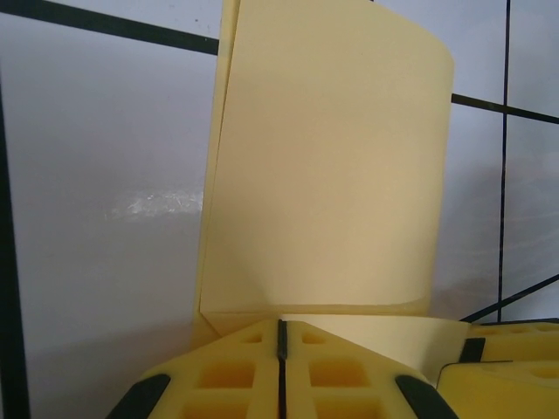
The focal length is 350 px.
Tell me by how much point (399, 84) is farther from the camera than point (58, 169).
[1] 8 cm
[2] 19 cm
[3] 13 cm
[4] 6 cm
4
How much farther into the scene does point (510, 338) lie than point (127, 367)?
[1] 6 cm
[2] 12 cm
1
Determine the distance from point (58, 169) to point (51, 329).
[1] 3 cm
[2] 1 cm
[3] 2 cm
1
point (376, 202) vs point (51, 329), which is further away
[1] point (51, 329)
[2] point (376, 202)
2
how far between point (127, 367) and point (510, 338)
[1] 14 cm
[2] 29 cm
1
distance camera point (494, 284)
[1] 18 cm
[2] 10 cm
1
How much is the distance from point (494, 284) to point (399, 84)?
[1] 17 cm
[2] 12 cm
2
